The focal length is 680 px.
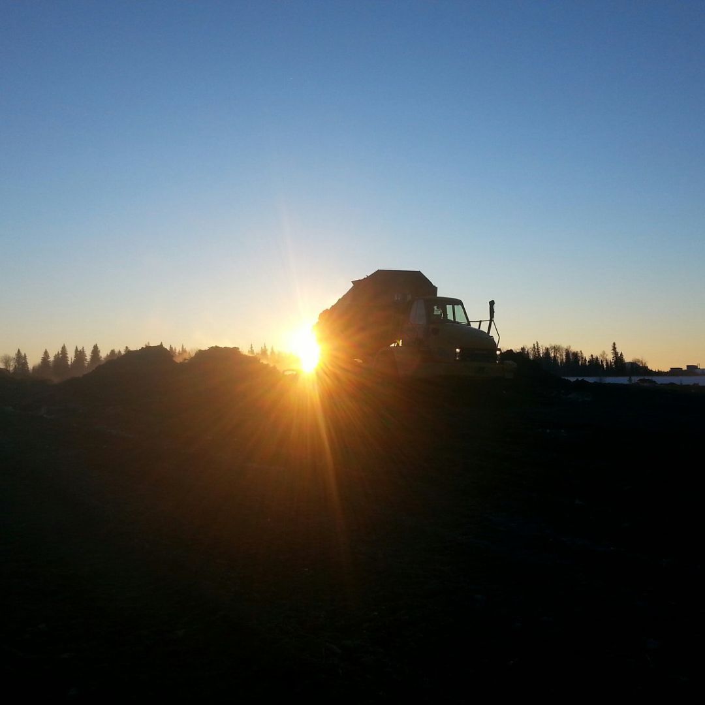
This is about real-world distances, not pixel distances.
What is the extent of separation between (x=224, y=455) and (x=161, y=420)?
450 cm

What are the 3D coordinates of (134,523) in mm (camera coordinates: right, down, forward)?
(-2525, 1980, 7891)

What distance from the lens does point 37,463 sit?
1120 cm

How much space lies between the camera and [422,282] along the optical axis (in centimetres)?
2189

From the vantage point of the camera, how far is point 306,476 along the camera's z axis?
10164 mm

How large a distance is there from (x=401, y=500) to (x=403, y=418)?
6527 mm

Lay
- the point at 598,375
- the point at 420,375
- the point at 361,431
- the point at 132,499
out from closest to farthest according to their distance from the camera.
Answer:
the point at 132,499 → the point at 361,431 → the point at 420,375 → the point at 598,375

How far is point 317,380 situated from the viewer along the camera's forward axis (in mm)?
21750

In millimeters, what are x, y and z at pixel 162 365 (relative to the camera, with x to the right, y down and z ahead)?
(-6316, 423, 22578)

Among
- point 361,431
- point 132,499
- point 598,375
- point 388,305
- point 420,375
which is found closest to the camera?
point 132,499

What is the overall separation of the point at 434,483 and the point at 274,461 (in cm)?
281

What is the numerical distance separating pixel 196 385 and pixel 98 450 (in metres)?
8.00

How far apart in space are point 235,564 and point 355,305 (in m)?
16.2

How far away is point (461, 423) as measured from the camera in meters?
15.0

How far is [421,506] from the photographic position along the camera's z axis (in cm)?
868

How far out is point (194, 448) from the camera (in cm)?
1218

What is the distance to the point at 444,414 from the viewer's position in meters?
16.2

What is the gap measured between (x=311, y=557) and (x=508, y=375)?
35.6 feet

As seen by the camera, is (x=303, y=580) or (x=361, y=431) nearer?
(x=303, y=580)

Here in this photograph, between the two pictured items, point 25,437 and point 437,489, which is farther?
point 25,437

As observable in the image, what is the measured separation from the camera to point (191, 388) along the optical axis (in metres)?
19.9

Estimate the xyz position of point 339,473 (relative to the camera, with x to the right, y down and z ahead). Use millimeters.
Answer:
(-203, 1841, 10344)

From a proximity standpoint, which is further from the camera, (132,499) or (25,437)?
(25,437)
